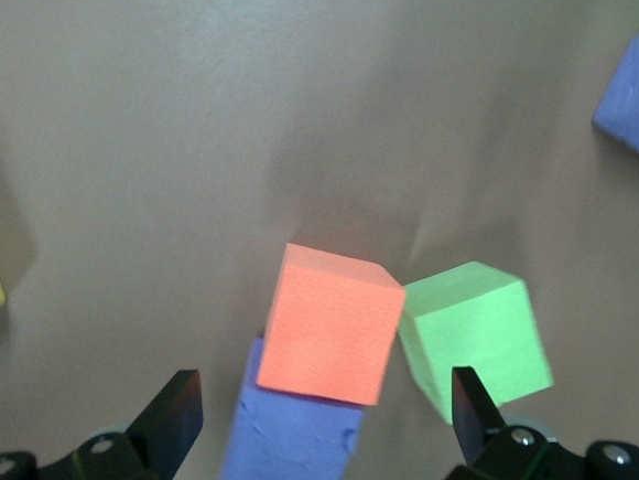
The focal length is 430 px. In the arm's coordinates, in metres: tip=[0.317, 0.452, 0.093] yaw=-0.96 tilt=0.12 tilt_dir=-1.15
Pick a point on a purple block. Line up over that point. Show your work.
Purple block: at (290, 436)
Going straight down, the gripper lands at: (322, 335)
Error right in the image ≈ -0.016 m
Error up in the image ≈ -0.051 m
Image right, in the arm's axes = (cos(yaw), sin(yaw)) = (cos(-0.96), sin(-0.96)) = (0.574, -0.819)
Image up, in the arm's axes = (-sin(yaw), cos(yaw)) = (0.819, 0.574)
Move = error right · image right + error up · image up = -0.016 · (0.574, -0.819) + (-0.051) · (0.819, 0.574) = (-0.051, -0.016) m
Target = tip + move = (0.317, 0.452) + (-0.051, -0.016) = (0.266, 0.436) m
Length of the move = √((-0.051)² + (-0.016)²) = 0.053 m
Lined up to begin with (within 0.02 m)? 0.053 ≥ 0.02, so no
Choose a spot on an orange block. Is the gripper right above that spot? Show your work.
Orange block: at (336, 309)
Going straight down, the gripper lands at: (322, 335)
Error right in the image ≈ 0.007 m
Error up in the image ≈ 0.012 m
Image right, in the arm's axes = (cos(yaw), sin(yaw)) = (cos(-0.96), sin(-0.96)) = (0.574, -0.819)
Image up, in the arm's axes = (-sin(yaw), cos(yaw)) = (0.819, 0.574)
Move = error right · image right + error up · image up = 0.007 · (0.574, -0.819) + 0.012 · (0.819, 0.574) = (0.014, 0.001) m
Target = tip + move = (0.317, 0.452) + (0.014, 0.001) = (0.331, 0.453) m
Length of the move = √(0.014² + 0.001²) = 0.014 m
Lined up (within 0.02 m)? 0.014 < 0.02, so yes
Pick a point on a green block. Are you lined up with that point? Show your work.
Green block: at (466, 317)
Going straight down, the gripper lands at: (322, 335)
Error right in the image ≈ 0.072 m
Error up in the image ≈ 0.002 m
Image right, in the arm's axes = (cos(yaw), sin(yaw)) = (cos(-0.96), sin(-0.96)) = (0.574, -0.819)
Image up, in the arm's axes = (-sin(yaw), cos(yaw)) = (0.819, 0.574)
Move = error right · image right + error up · image up = 0.072 · (0.574, -0.819) + 0.002 · (0.819, 0.574) = (0.043, -0.058) m
Target = tip + move = (0.317, 0.452) + (0.043, -0.058) = (0.360, 0.394) m
Length of the move = √(0.043² + (-0.058)²) = 0.072 m
Lined up (within 0.02 m)? 0.072 ≥ 0.02, so no
